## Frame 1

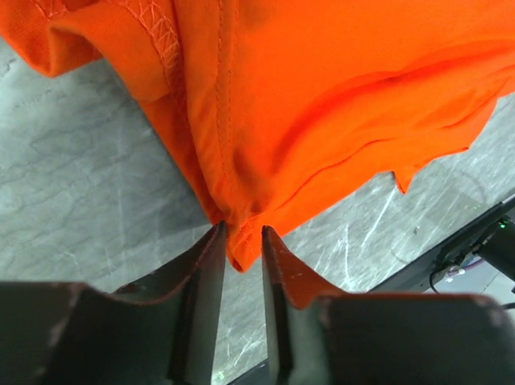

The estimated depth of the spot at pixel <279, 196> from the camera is 15.5cm.
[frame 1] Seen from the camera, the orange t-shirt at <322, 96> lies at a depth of 13.9cm.
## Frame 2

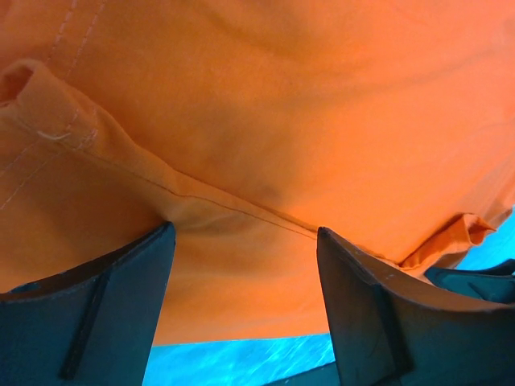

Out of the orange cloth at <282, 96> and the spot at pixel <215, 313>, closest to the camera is the orange cloth at <282, 96>.
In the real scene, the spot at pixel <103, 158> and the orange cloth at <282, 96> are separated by 7.9cm, point to point.
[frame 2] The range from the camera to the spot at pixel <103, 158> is 10.9cm.
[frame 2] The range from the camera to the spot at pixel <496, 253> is 65.7cm.
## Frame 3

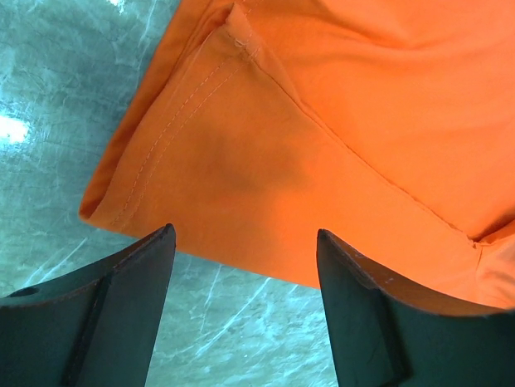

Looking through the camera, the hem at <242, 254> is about 22.2cm away.
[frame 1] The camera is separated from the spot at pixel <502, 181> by 36.8cm.
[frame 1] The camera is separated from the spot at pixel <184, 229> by 15.1cm.
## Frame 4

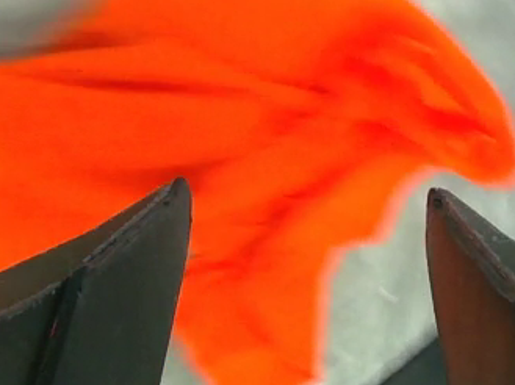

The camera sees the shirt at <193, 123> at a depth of 32.4cm.
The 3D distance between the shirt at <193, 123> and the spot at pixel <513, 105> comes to 34.2cm.
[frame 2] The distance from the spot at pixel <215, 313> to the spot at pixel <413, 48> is 19.5cm.
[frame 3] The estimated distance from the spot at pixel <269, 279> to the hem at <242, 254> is 4.1cm.
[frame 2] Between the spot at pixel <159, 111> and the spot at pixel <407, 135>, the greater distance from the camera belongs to the spot at pixel <407, 135>.
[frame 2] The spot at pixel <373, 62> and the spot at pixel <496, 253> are 69.2cm apart.
